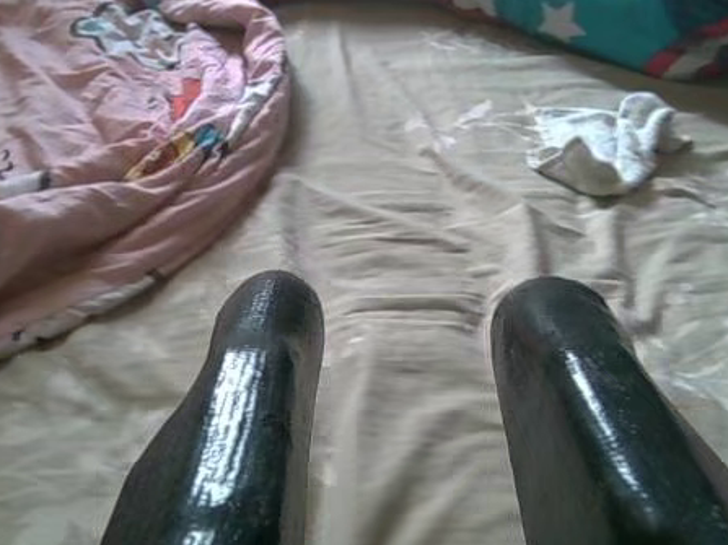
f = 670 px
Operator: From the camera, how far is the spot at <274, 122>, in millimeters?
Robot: 718 mm
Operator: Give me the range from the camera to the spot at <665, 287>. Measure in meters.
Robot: 0.583 m
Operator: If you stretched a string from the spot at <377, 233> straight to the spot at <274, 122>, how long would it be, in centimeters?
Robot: 18.8 cm
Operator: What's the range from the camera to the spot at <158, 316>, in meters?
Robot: 0.550 m
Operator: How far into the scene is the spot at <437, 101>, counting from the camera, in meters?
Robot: 0.816 m
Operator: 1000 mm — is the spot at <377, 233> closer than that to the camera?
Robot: Yes
